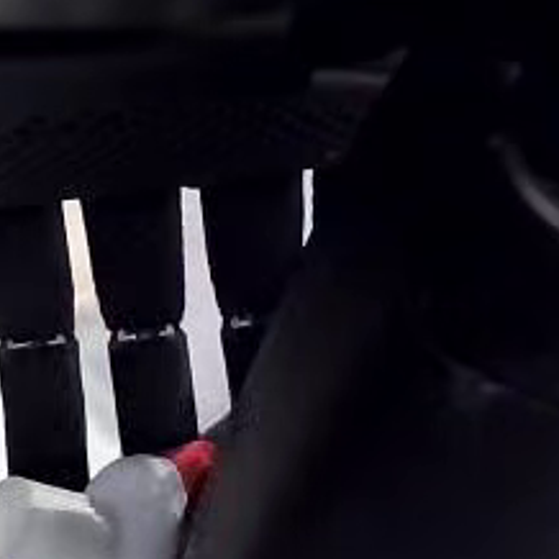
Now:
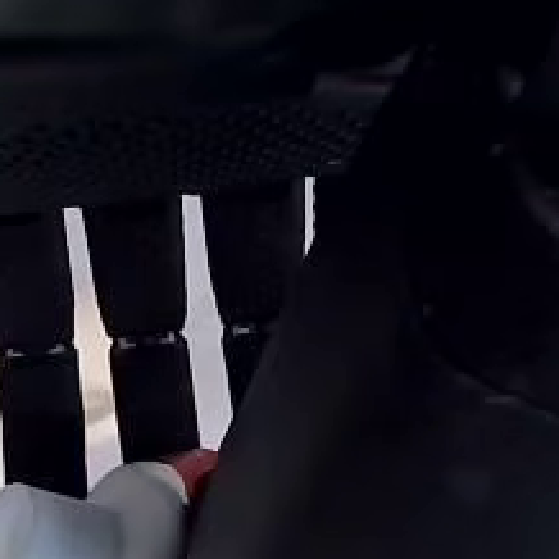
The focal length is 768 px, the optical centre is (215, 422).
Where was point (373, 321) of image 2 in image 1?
on the gripper
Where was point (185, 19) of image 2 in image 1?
on the gripper
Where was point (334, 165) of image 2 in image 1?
on the gripper
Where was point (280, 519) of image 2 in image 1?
on the gripper
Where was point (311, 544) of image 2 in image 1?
on the gripper
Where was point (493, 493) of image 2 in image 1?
on the gripper
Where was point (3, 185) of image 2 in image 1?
on the gripper
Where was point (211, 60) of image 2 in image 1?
on the gripper
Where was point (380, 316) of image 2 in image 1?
on the gripper
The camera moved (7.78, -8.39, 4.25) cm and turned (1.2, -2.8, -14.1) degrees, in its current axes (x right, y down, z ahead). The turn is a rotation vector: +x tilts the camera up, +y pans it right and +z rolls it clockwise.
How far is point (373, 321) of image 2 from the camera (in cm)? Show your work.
Match in image 1: it moves with the camera, so can't triangulate
Estimated depth ≈ 4.9 cm
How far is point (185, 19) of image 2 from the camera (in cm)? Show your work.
Match in image 1: it moves with the camera, so can't triangulate
Estimated depth ≈ 5.0 cm
